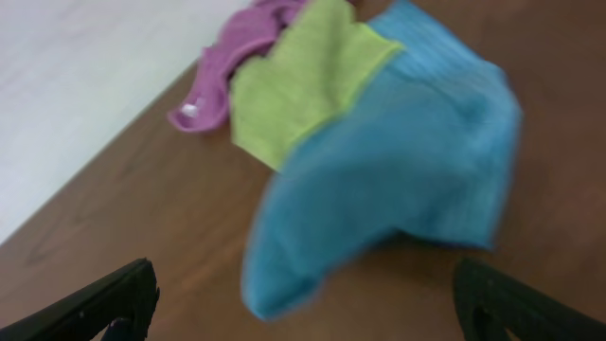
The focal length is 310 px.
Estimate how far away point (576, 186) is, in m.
0.187
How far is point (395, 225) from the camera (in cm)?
19.8
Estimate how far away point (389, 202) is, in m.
0.196
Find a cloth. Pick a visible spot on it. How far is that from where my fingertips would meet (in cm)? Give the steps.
Where the fingertips would meet: pixel (299, 282), depth ≈ 9.5 cm
Cloth: pixel (399, 170), depth ≈ 19.7 cm
Ahead = object depth - fingertip depth = 19.7 - 9.5 = 10.2 cm
Right of the fingertips ≈ 6.4 cm
Down from the fingertips ≈ -3.4 cm
Total distance = √(ahead² + right² + down²) = √(10.2² + 6.4² + (-3.4)²) = 12.5 cm
